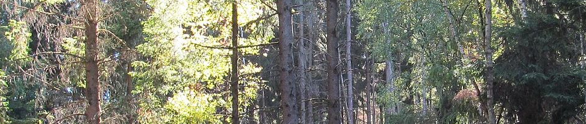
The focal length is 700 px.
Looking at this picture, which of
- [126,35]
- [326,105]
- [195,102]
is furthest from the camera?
[126,35]

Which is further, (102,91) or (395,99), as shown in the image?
(395,99)

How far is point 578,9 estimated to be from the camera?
908 cm

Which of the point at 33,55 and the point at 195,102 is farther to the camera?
the point at 195,102

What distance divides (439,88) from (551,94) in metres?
2.44

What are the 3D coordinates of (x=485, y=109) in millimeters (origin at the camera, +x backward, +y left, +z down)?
(-9420, -2640, 648)

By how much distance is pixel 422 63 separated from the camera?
14145 millimetres

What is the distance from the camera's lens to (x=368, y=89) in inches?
1004

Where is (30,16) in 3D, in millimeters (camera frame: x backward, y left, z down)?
(-9815, 3588, -625)

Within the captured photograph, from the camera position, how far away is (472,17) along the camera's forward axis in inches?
517

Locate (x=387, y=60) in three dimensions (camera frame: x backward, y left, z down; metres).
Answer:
(-19.37, -2.66, -0.03)

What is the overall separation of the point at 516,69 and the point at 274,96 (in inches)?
707

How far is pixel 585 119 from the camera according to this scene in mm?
9374

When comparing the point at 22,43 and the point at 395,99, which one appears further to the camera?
the point at 395,99

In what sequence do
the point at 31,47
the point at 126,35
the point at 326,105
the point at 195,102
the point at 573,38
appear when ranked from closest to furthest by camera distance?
the point at 573,38 < the point at 326,105 < the point at 195,102 < the point at 126,35 < the point at 31,47

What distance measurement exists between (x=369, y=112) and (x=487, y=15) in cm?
1762

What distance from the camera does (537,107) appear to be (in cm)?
927

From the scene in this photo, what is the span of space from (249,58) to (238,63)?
1228cm

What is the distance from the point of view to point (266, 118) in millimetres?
28307

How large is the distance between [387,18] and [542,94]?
7251 mm

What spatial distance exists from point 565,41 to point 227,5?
18.3ft

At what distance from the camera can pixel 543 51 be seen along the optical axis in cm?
903

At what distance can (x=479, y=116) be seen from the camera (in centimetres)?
952
